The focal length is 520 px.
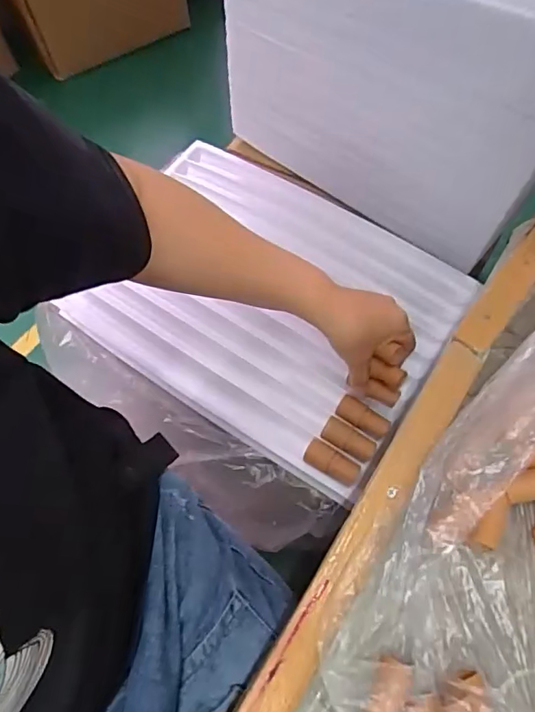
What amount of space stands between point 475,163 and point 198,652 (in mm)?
581

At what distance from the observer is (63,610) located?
282 mm

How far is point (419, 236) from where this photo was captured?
0.71 meters

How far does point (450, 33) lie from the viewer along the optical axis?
507 mm

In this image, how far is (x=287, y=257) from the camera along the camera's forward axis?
17.70 inches

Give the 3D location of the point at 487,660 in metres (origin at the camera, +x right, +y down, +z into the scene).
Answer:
(0.140, 0.193, 0.323)

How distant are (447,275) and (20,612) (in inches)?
21.68

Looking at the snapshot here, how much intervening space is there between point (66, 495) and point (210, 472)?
384 mm

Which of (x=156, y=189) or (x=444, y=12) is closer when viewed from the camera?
(x=156, y=189)

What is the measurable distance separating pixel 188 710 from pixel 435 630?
202mm

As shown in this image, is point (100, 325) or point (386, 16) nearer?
point (386, 16)

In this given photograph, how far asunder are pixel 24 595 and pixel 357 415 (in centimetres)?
37.6

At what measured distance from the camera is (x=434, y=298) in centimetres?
61.2

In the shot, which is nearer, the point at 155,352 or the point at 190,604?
the point at 190,604

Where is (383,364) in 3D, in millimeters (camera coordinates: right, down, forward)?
(117, 9, 516)

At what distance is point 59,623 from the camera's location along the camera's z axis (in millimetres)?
279

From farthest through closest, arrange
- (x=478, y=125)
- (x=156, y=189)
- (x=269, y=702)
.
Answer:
(x=478, y=125) → (x=156, y=189) → (x=269, y=702)

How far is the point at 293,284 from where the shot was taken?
457 millimetres

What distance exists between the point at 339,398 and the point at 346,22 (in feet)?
1.37

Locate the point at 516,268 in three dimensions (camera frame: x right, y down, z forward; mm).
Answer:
(208, -73, 425)

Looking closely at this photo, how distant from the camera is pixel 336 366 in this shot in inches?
22.47

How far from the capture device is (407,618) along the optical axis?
1.091 ft

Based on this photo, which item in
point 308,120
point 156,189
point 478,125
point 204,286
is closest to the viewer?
point 156,189
